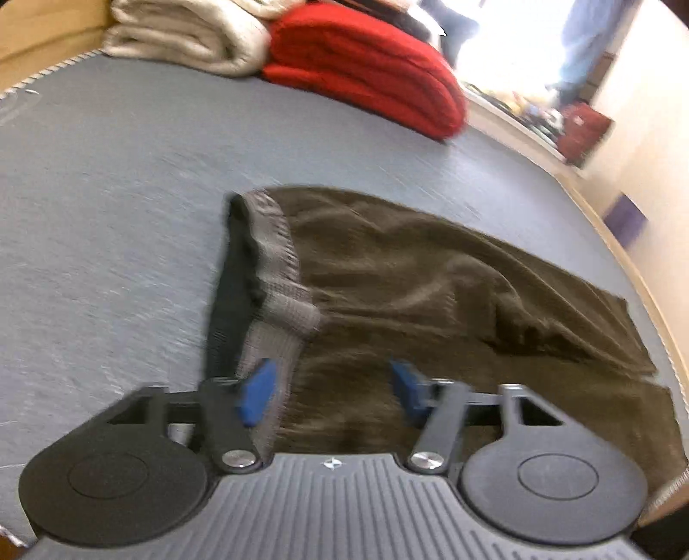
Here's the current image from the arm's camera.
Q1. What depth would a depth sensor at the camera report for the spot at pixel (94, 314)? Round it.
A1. ~21 cm

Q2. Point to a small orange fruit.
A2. not visible

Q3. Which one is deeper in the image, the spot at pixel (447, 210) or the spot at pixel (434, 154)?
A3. the spot at pixel (434, 154)

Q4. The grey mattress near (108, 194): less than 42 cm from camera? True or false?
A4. true

